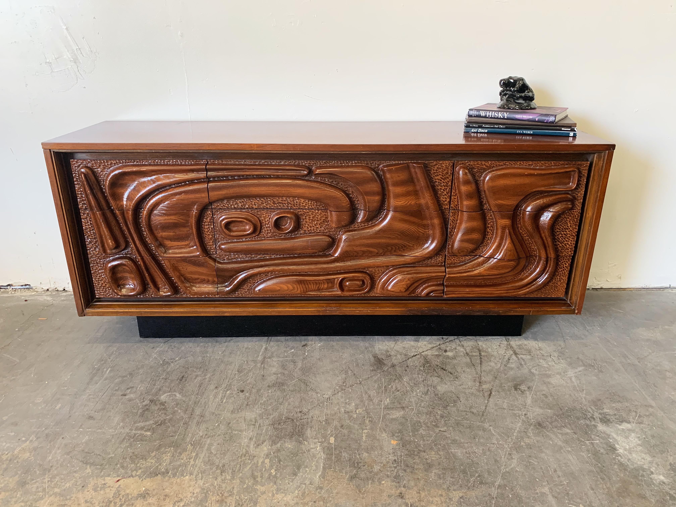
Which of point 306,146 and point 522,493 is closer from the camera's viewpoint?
point 522,493

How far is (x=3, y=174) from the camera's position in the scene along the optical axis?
215 centimetres

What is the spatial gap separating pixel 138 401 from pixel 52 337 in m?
0.66

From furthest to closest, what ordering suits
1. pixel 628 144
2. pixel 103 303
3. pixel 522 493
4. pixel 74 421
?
pixel 628 144, pixel 103 303, pixel 74 421, pixel 522 493

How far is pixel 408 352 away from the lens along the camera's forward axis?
1.84 meters

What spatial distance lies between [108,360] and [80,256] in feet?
1.37

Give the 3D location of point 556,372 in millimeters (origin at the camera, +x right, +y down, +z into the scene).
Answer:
(813, 442, 1726)

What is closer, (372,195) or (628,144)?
(372,195)

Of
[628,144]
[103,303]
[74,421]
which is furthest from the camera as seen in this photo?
[628,144]

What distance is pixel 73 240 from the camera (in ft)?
5.50

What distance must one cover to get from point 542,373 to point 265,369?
103cm

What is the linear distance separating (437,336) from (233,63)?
1.46 meters

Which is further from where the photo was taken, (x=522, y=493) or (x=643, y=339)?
(x=643, y=339)

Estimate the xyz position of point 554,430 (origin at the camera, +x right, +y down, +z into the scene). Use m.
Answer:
(0.68, 0.55, 1.44)

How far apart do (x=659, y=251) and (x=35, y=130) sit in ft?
9.84

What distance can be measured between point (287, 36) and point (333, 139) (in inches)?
24.6

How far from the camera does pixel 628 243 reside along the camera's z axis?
7.44ft

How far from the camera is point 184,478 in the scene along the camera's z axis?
1.28 meters

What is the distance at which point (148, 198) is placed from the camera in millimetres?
1647

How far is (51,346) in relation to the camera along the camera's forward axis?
1.88 metres

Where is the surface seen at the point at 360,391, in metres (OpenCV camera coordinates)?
(0.08, 0.48, 1.62)

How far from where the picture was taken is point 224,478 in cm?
128

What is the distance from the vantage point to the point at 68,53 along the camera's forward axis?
6.49 feet
